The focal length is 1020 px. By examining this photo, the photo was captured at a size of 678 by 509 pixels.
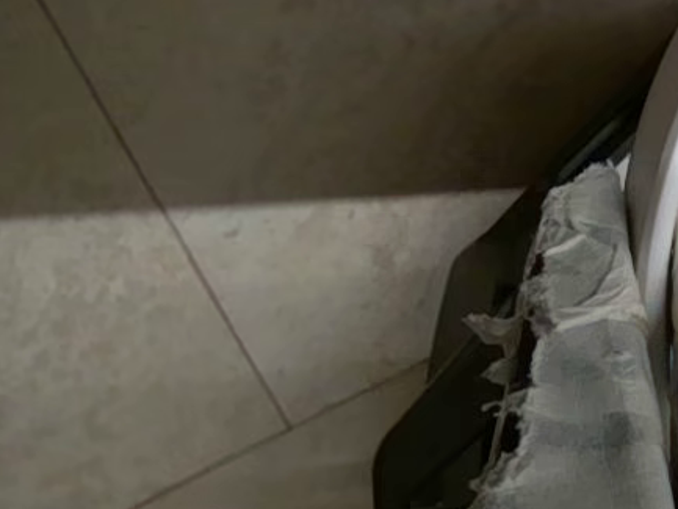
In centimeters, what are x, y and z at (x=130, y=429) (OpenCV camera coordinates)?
(-13.2, 11.6, 71.0)

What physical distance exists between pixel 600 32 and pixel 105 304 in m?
0.366

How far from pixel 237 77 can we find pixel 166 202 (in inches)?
3.57

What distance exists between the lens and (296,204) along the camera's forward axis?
679 millimetres

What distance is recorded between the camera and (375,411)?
71.5 cm

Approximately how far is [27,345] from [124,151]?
139 millimetres

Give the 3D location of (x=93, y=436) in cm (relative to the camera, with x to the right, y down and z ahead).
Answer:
(-15.5, 11.9, 70.9)

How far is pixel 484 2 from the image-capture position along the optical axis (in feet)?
2.139

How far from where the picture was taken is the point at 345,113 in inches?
26.21

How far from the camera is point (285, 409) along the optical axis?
0.711 metres

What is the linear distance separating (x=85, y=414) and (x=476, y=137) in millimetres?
313

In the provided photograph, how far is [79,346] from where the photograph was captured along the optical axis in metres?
0.695

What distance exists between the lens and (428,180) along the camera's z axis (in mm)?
678

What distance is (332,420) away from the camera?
716 mm

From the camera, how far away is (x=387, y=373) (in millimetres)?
709

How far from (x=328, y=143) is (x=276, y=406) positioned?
0.183 m

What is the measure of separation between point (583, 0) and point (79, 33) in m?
0.312

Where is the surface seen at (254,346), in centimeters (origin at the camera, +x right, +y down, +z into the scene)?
(-5.2, 6.2, 70.0)
